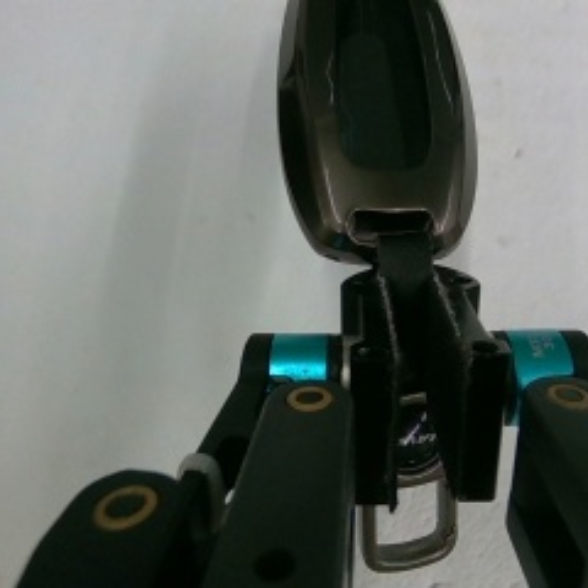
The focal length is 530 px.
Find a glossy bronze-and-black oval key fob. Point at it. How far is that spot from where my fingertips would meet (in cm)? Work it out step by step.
Where the fingertips would meet: pixel (392, 324), depth ≈ 11.2 cm
Glossy bronze-and-black oval key fob: pixel (373, 91), depth ≈ 10.8 cm
Forward = object depth − fingertip depth = 10.8 − 11.2 = -0.4 cm
Right of the fingertips ≈ -0.4 cm
Down from the fingertips ≈ -4.7 cm
Straight-line distance = √(forward² + right² + down²) = √((-0.4)² + (-0.4)² + (-4.7)²) = 4.7 cm
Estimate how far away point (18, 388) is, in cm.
14.6
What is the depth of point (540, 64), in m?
0.187
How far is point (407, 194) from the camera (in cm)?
10.0
